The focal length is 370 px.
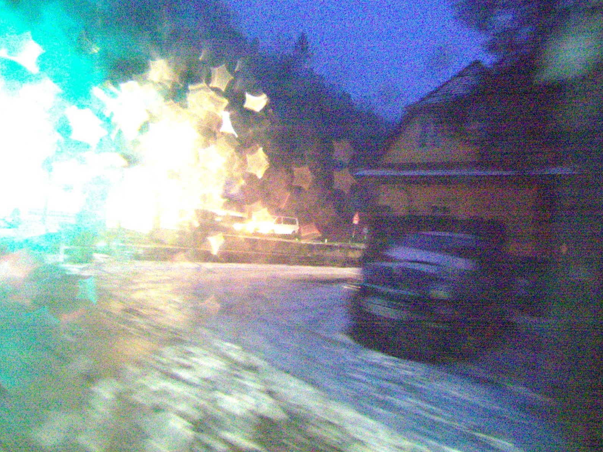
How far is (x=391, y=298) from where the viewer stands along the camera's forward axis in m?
4.82

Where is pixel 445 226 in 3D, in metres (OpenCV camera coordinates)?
(3.92, 0.03, 9.89)

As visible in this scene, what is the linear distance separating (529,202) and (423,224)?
3.44 metres

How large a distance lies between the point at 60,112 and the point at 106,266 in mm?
3606

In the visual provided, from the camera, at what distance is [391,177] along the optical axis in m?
13.1

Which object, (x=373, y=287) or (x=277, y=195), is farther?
(x=277, y=195)

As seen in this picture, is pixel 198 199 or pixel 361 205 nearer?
pixel 361 205

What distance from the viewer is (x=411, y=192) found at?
42.7 feet

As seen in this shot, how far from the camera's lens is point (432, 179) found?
12045mm

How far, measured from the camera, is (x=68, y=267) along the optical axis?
9.03m

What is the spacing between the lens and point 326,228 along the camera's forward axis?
2258 inches

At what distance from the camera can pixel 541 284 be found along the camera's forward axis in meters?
8.03

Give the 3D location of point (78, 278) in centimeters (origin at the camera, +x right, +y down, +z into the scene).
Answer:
(-462, 105, 799)

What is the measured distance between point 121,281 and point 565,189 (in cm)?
1180

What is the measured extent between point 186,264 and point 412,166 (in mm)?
8426

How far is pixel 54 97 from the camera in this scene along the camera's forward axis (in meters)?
8.54

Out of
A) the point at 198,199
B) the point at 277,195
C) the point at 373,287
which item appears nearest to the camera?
the point at 373,287

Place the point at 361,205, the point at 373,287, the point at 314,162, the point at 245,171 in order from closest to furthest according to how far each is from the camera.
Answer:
the point at 373,287
the point at 361,205
the point at 314,162
the point at 245,171

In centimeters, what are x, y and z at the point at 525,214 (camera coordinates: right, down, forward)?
(665, -34, 1070)

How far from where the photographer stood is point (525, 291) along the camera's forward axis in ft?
26.9

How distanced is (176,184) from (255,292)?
33.9m

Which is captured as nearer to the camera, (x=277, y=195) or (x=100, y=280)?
(x=100, y=280)

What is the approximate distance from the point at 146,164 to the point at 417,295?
36.3 metres
